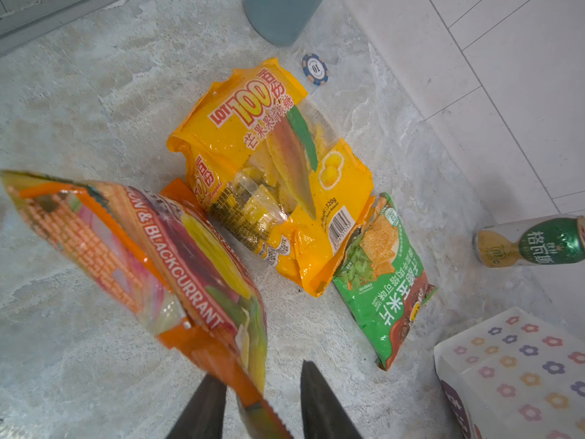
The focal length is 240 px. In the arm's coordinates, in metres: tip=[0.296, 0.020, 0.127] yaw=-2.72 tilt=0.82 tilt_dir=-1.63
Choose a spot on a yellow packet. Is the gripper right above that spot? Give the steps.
Yellow packet: at (277, 177)
Going straight down, the gripper lands at: (194, 334)
Error right in the picture ≈ 0.043 m
Error up in the picture ≈ 0.111 m
Picture right, in the arm's axes = (cos(yaw), sin(yaw)) = (cos(-2.72), sin(-2.72)) = (-0.912, -0.409)
Picture up, in the arm's axes = (-sin(yaw), cos(yaw)) = (0.409, -0.912)
Move = error right · picture right + error up · picture up = 0.043 · (-0.912, -0.409) + 0.111 · (0.409, -0.912) = (0.006, -0.119) m
Goal = tip + move = (0.296, 0.020) + (0.006, -0.119) = (0.302, -0.099) m
Distance to move = √(0.006² + (-0.119)²) = 0.119 m
Lined up (within 0.02 m)? 0.119 ≥ 0.02, so no
